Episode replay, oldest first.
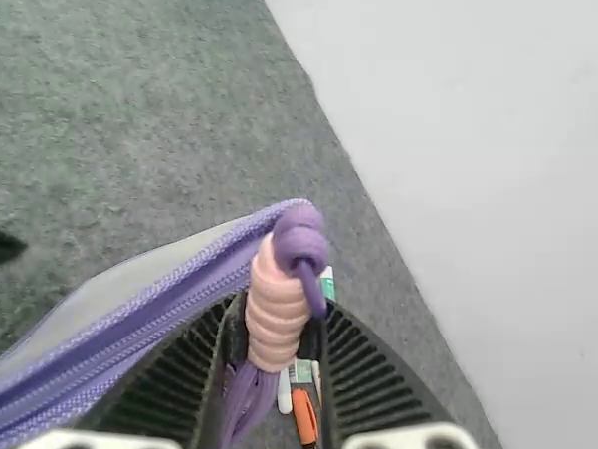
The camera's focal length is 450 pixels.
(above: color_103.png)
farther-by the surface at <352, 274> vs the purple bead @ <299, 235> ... 0.376 metres
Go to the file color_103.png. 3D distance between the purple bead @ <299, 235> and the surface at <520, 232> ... 0.383 metres
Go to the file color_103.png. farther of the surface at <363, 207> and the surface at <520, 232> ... the surface at <363, 207>
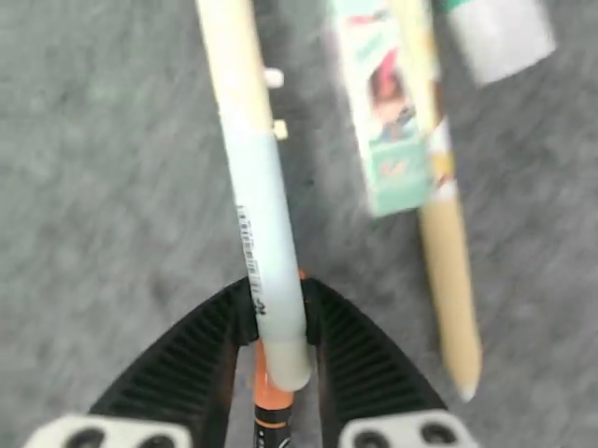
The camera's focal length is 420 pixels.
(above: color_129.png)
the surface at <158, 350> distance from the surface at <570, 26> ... 0.140 metres
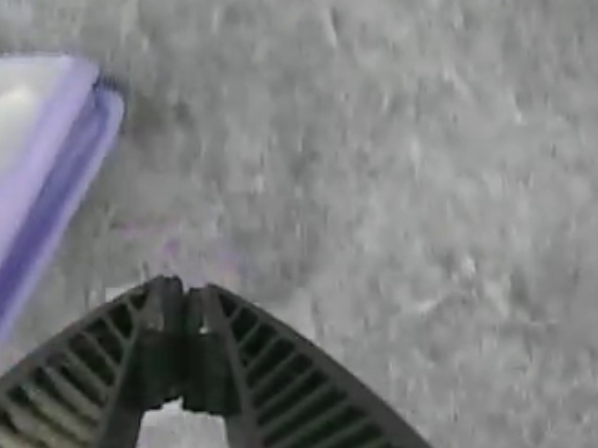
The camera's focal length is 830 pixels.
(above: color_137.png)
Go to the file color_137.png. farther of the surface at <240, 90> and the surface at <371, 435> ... the surface at <240, 90>
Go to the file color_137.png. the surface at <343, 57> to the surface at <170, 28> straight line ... 0.059 metres
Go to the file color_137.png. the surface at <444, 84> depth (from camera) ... 0.272 metres
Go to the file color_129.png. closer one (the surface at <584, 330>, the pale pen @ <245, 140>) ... the pale pen @ <245, 140>
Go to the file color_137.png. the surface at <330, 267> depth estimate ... 0.283 metres
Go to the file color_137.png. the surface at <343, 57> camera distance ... 0.271 metres
